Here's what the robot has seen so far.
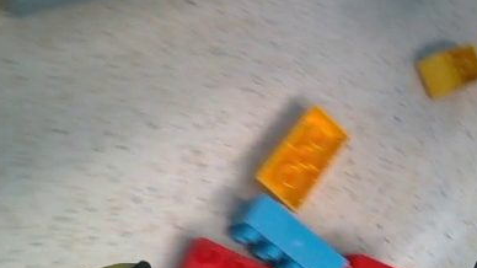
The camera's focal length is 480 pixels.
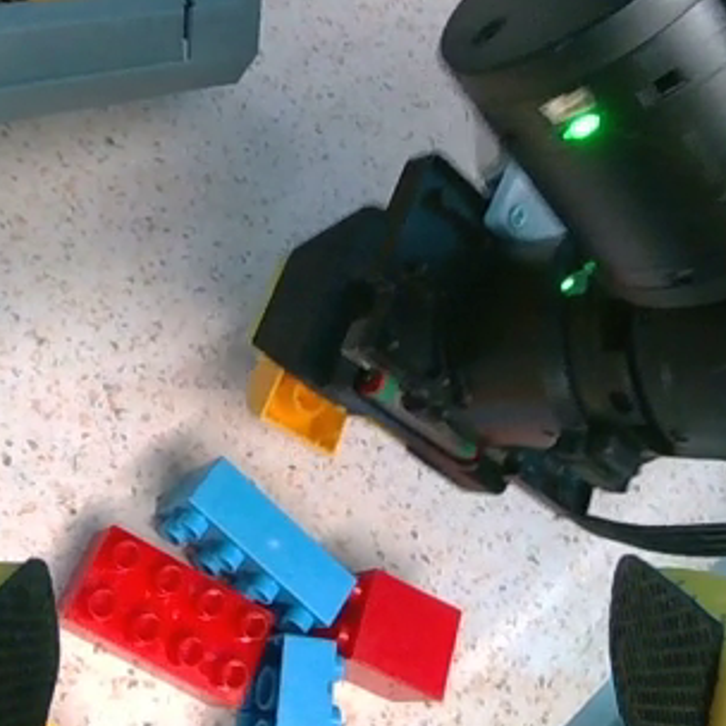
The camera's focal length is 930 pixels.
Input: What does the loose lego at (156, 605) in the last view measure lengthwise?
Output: I'd guess 2.6 inches.
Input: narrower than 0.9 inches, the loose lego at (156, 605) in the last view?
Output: No.
